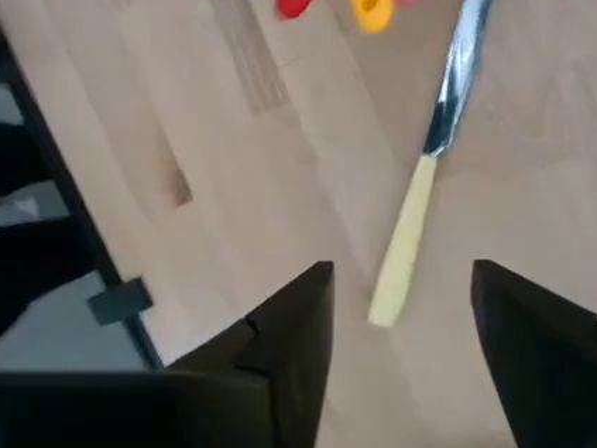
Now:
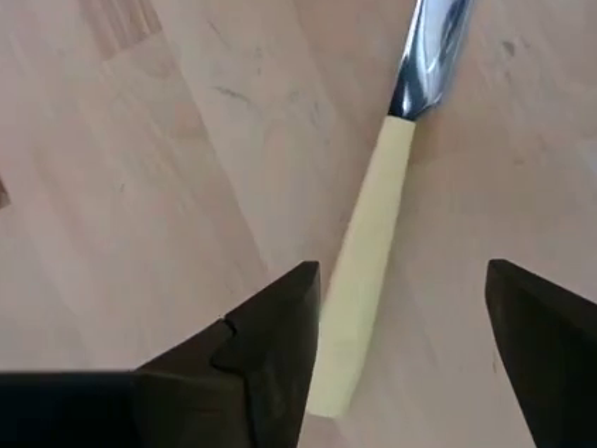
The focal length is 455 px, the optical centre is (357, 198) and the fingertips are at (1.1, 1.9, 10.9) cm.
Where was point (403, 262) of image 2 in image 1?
[430, 240]
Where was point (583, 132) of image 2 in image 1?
[531, 164]
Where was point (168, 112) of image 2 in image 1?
[292, 148]
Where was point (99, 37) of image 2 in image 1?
[252, 104]
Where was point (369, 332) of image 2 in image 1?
[408, 280]
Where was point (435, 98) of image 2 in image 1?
[449, 144]
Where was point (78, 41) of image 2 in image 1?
[238, 106]
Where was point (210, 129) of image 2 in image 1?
[317, 158]
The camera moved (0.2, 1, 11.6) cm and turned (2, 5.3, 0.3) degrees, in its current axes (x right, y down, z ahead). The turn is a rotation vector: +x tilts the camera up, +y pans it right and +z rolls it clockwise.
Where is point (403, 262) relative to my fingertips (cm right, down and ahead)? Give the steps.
Match in image 1: (430, 240)
Lens distortion: small, but the point shifts too little to triangulate reliably
Depth ≈ 15.6 cm
Right of the camera = (x − centre x) × depth / focal length = (403 − 357) × 15.6 / 455 = 1.6 cm
Down from the camera = (y − centre y) × depth / focal length = (262 − 198) × 15.6 / 455 = 2.2 cm
From the fingertips = (right, down, depth) − fingertips = (1.6, 2.2, 15.6) − (1.1, 1.9, 10.9) = (0.5, 0.3, 4.7) cm
Between the fingers? no
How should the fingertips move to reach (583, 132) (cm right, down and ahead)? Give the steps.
Match in image 1: (531, 164)
Lens distortion: small
Corrected for the turn = (531, 164) rotated by (-2, -5.3, -0.3) degrees = (484, 180)
Shift in x = 484 − 583 = -99 px
Pixels from centre = 484 − 357 = 127 px
Depth = (focal length × move right − pixels from centre × move ahead) / shift = (455 × 0.2 − 127 × 11.6) / (-99) = (91 − 1473.2) / (-99) = -1382.2 / (-99) = 14.0 cm
Right of the camera = (x − centre x) × depth / focal length = (583 − 357) × 14.0 / 455 = 7.0 cm
Down from the camera = (y − centre y) × depth / focal length = (132 − 198) × 14.0 / 455 = -2.0 cm
From the fingertips = (right, down, depth) − fingertips = (7.0, -2.0, 14.0) − (1.1, 1.9, 10.9) = (5.9, -3.9, 3.1) cm
Between the fingers? no
